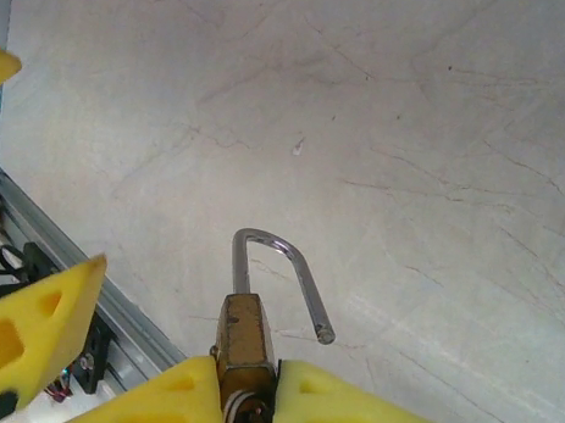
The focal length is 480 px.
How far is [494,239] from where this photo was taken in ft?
0.631

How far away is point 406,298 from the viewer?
0.217 m

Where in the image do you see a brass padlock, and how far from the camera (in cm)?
(245, 329), 9.2 cm

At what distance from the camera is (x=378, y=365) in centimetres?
22.7

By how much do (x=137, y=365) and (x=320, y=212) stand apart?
0.215m

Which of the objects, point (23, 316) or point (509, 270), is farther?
point (509, 270)

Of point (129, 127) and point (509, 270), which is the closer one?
point (509, 270)

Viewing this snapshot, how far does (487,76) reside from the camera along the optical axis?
0.631 ft

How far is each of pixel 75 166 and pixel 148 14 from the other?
0.561 feet

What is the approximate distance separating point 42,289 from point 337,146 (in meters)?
0.163

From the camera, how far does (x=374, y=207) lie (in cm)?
22.7

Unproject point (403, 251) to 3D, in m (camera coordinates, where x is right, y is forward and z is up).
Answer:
(0.053, 0.218, -0.018)

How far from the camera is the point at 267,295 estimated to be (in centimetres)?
27.5

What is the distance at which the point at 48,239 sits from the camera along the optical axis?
1.622 feet

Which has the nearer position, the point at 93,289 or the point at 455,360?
the point at 93,289

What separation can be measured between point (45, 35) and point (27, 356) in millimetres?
481

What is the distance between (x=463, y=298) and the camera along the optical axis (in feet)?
0.659

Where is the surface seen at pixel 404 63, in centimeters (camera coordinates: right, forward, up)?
(5.3, 21.5, 6.5)
